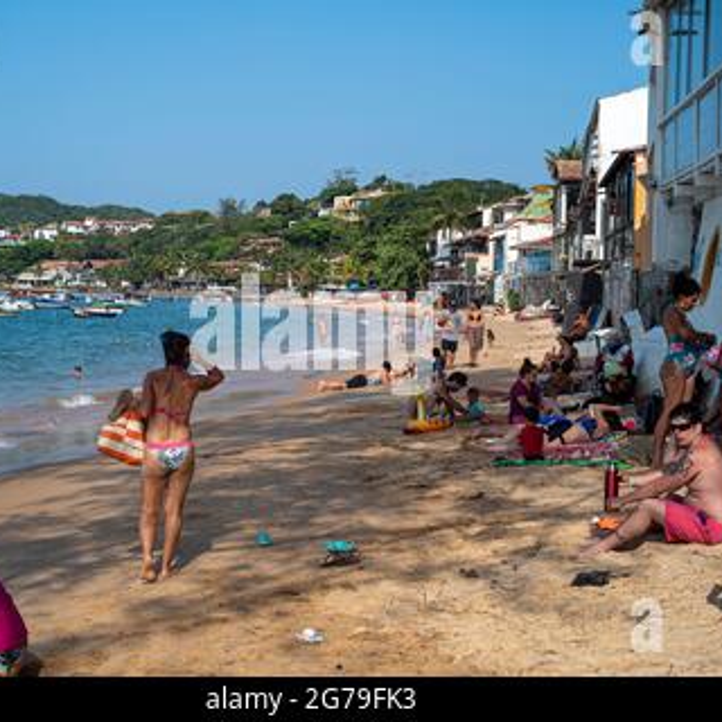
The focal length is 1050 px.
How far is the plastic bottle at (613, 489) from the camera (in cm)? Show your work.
Opposite edges: (613, 462), (609, 511)
Actual span ≈ 36.1 cm
Span in the image = √((613 − 609)² + (511 − 462)²) = 49 px
Distance from the camera = focal length × actual span / span in the image = 1050 × 36.1 / 49 = 773.6 cm
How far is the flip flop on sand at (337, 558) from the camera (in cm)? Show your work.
Opposite edges: (320, 561), (360, 557)
Actual span ≈ 28.3 cm
Span in the image = √((360 − 320)² + (561 − 557)²) = 40 px
Distance from the camera = focal length × actual span / span in the image = 1050 × 28.3 / 40 = 742.9 cm
